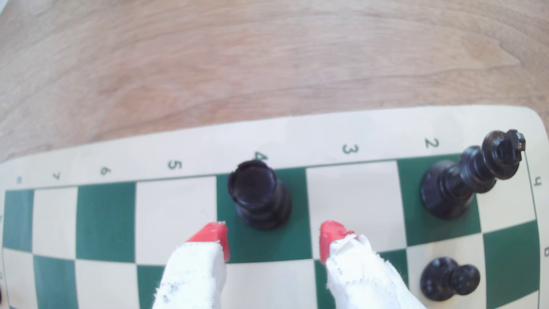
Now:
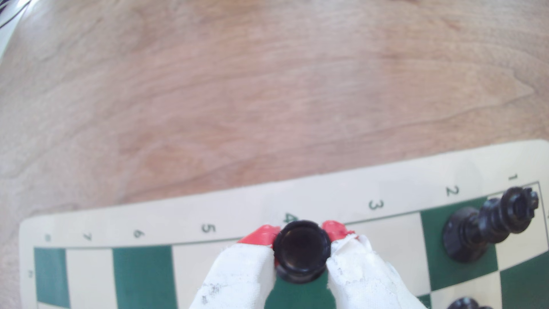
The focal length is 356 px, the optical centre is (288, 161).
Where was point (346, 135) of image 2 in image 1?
[323, 81]
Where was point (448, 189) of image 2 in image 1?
[427, 141]
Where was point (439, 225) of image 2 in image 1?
[417, 175]
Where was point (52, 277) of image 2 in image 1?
[19, 220]
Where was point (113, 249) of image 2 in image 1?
[79, 187]
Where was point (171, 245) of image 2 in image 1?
[135, 182]
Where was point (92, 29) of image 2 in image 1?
out of view
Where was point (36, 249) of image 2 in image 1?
[7, 192]
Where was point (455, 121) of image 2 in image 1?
[437, 78]
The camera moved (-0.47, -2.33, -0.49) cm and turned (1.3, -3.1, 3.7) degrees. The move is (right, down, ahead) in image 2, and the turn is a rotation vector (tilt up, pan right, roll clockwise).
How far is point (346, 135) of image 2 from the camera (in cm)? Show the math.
In image 1: (323, 81)
Lens distortion: small
Corrected for the turn = (323, 81) rotated by (-1.3, 3.1, -3.7) degrees = (337, 86)
Shift in y = 86 - 135 = -49 px
Pixels from centre = 86 - 161 = -75 px
Depth = (focal length × move down - pixels from centre × move ahead) / shift = (356 × (-2.33) - (-75) × (-0.49)) / (-49) = (-829.48 - 36.75) / (-49) = -866.23 / (-49) = 17.7 cm
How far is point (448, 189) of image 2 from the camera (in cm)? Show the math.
In image 1: (427, 141)
Lens distortion: too large to triangulate
Depth by eye ≈ 15.2 cm
